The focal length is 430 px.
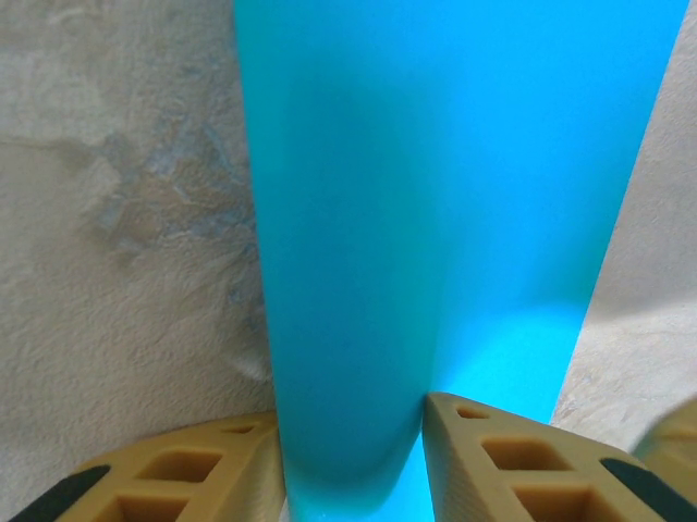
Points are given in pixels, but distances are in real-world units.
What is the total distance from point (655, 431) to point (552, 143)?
5.9 cm

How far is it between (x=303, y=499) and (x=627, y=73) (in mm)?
106

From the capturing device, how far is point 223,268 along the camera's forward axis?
6.6 centimetres

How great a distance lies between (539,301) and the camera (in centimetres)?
10.0

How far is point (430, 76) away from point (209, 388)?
64 millimetres

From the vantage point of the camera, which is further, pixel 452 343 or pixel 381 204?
pixel 452 343

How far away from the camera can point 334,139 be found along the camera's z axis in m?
0.061

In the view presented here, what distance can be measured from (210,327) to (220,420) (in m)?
0.022

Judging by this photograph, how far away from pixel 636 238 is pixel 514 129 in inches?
2.32

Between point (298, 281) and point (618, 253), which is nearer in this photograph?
point (298, 281)

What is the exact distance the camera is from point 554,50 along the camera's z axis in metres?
0.070

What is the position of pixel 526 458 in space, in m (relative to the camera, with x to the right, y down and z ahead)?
(0.031, 0.034, 0.072)

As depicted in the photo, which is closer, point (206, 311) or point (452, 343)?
point (206, 311)

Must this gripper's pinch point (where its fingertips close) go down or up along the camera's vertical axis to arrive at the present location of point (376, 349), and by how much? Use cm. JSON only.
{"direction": "up", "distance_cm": 1.7}

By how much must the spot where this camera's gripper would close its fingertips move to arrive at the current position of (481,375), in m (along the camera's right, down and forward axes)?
(0.033, -0.006, 0.010)

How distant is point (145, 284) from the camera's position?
0.063 meters

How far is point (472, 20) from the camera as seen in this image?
0.203 ft

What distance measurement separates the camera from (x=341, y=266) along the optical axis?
0.229 ft

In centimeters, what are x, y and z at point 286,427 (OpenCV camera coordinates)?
(-1.1, 3.2, 8.0)

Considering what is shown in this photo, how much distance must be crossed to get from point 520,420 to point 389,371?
0.98 inches

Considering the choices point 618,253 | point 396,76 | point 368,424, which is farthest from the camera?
point 618,253

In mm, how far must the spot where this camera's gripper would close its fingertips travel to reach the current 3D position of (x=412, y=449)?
18

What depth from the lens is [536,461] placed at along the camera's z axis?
0.233ft

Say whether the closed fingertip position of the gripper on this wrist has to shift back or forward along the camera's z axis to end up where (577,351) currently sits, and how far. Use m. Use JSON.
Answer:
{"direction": "forward", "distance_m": 0.030}

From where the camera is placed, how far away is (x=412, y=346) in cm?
8.4

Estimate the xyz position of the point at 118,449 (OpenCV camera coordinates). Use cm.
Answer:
(-3.7, 3.2, 6.9)

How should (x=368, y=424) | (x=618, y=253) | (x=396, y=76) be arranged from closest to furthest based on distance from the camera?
(x=396, y=76) → (x=368, y=424) → (x=618, y=253)
